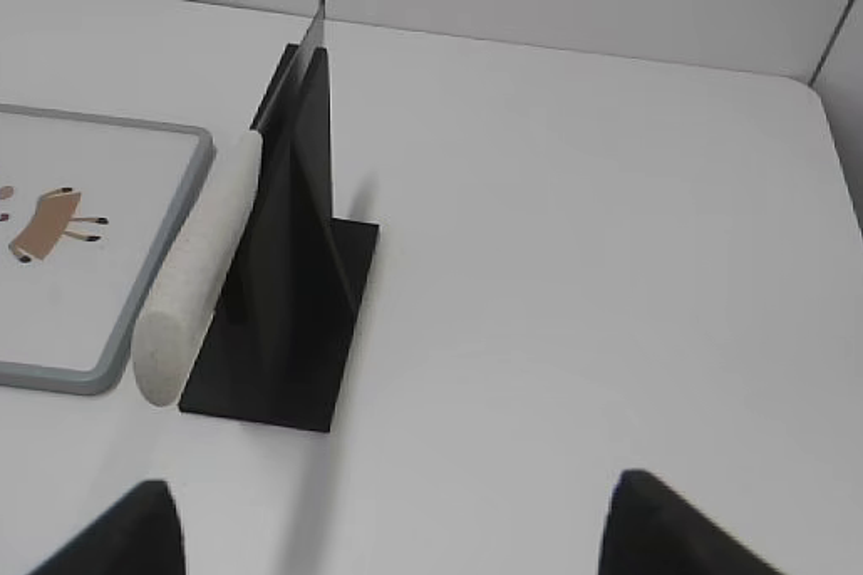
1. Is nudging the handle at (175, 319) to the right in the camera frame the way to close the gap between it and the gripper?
yes
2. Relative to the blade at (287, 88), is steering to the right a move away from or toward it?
away from
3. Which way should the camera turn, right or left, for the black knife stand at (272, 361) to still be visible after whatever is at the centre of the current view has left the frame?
left
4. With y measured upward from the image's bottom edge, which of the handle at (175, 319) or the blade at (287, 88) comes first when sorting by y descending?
the blade
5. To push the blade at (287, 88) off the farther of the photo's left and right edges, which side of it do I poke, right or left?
left
